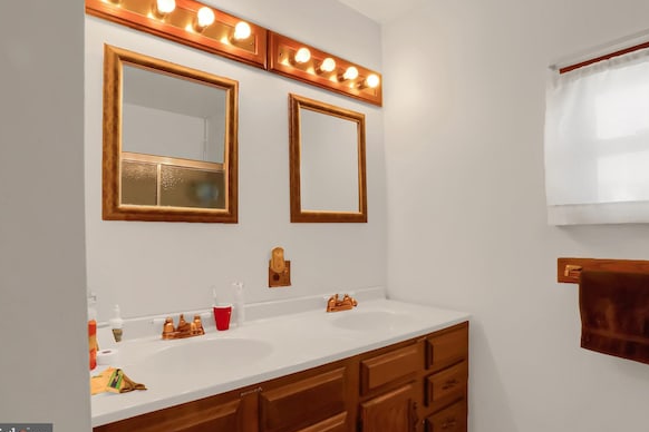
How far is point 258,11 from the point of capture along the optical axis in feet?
5.79

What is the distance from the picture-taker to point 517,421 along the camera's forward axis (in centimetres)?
167

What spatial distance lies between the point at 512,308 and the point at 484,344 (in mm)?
240

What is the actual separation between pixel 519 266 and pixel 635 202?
0.51 m

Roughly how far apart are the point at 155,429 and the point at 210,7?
1.60 metres

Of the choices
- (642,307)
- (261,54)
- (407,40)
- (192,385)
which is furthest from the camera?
(407,40)

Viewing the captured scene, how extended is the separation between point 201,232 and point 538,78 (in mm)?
1615

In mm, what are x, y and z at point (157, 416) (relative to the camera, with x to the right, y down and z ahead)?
(-411, 496, 926)

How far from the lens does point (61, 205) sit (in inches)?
15.9

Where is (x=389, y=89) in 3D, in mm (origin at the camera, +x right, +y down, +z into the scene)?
(403, -781, 2255)

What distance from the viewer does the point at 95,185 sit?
4.35ft

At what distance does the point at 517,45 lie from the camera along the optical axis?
5.50ft

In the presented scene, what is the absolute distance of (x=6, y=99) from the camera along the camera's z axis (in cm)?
37

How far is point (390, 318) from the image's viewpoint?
75.8 inches

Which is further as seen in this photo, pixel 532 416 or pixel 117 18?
pixel 532 416

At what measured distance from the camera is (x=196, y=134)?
1.57m

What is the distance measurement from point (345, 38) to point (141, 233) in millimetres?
1541

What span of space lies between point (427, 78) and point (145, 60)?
55.8 inches

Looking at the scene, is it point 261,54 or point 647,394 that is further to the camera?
point 261,54

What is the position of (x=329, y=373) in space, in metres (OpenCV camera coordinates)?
(0.02, 0.54, 1.26)

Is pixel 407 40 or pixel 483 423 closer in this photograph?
pixel 483 423

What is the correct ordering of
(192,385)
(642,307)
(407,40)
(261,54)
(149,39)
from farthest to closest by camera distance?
(407,40) → (261,54) → (149,39) → (642,307) → (192,385)

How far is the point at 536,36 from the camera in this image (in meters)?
1.61
